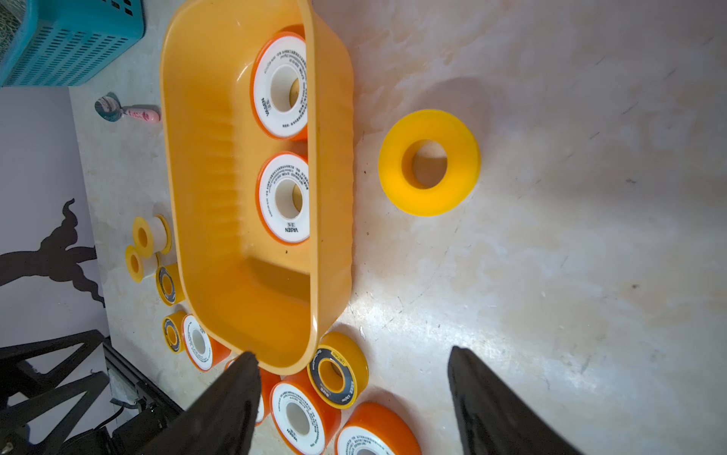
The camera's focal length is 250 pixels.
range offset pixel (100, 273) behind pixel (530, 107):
422 millimeters
